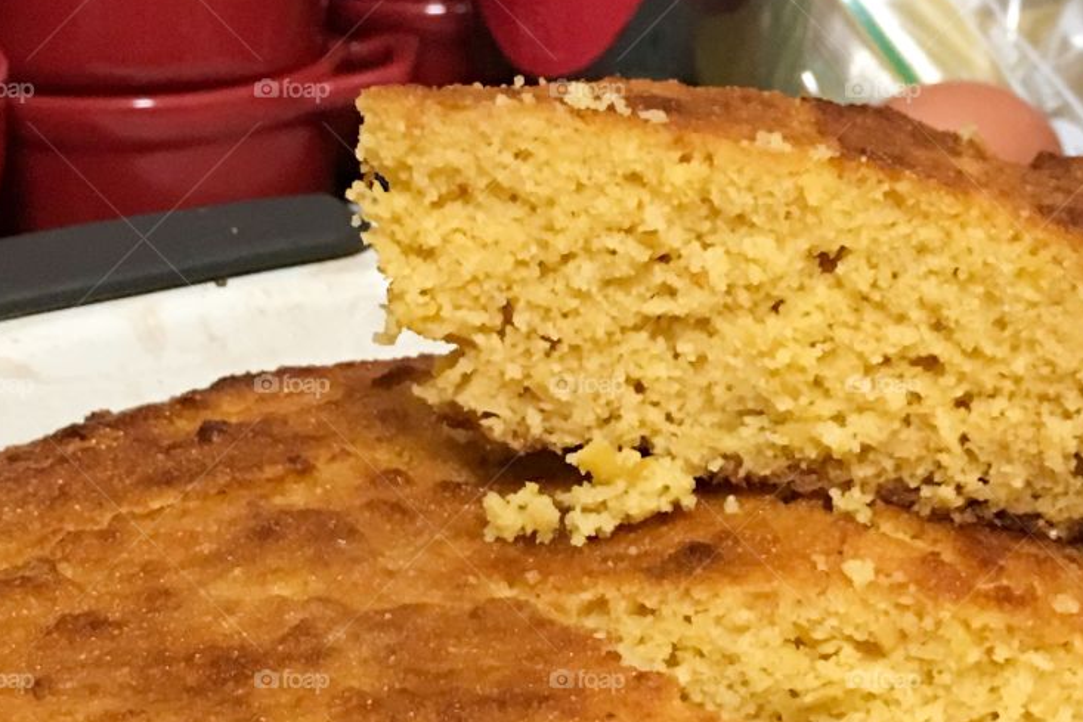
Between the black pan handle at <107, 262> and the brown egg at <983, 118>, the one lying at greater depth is the brown egg.
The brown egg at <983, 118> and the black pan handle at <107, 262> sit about 23 centimeters from each other.
